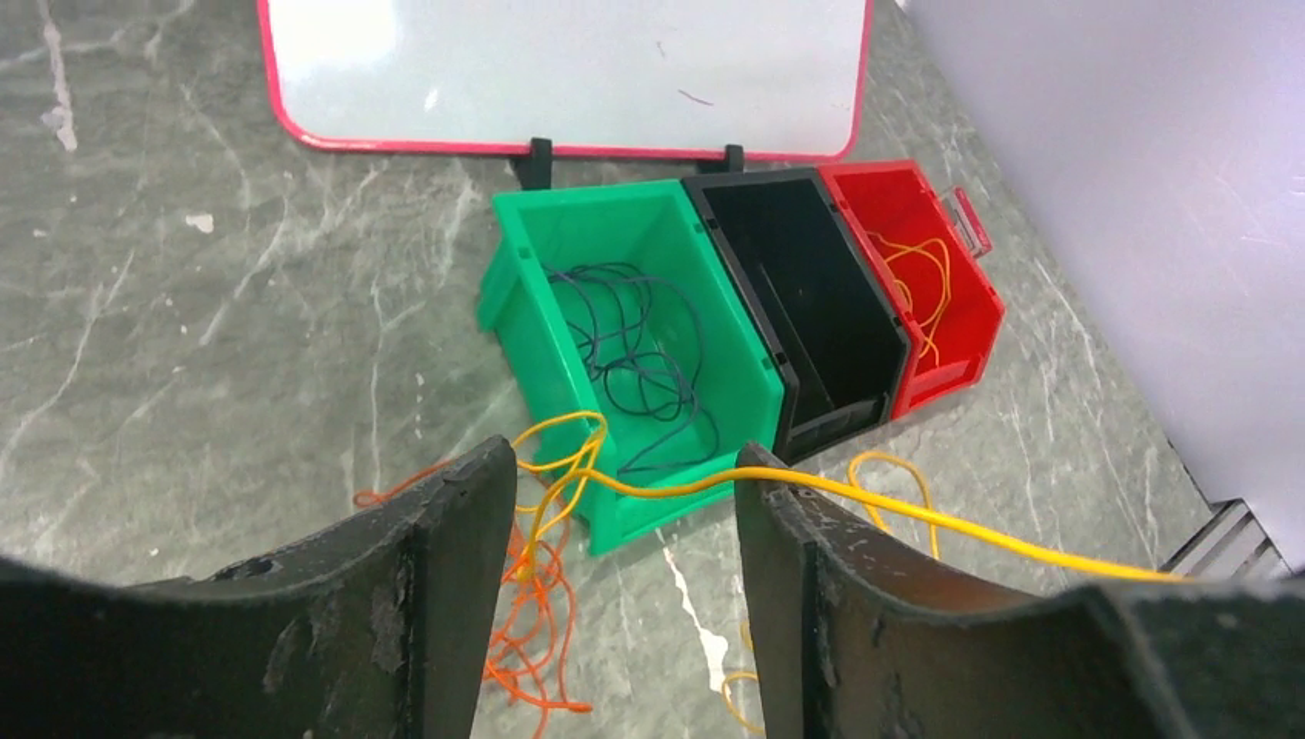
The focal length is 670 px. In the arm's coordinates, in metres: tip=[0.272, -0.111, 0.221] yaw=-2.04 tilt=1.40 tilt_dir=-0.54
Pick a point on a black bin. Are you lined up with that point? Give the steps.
Black bin: at (813, 293)
Going straight down, the gripper lands at: (447, 599)
Error right in the image ≈ 0.213 m
Error up in the image ≈ 0.223 m
Image right, in the arm's axes = (cos(yaw), sin(yaw)) = (cos(-2.04), sin(-2.04)) = (-0.452, -0.892)
Image up, in the arm's axes = (-sin(yaw), cos(yaw)) = (0.892, -0.452)
Move = error right · image right + error up · image up = 0.213 · (-0.452, -0.892) + 0.223 · (0.892, -0.452) = (0.103, -0.291) m
New position = tip + move = (0.272, -0.111) + (0.103, -0.291) = (0.375, -0.402) m
Distance to move = √(0.103² + (-0.291)²) = 0.309 m
Lined up (within 0.02 m)? 0.309 ≥ 0.02, so no
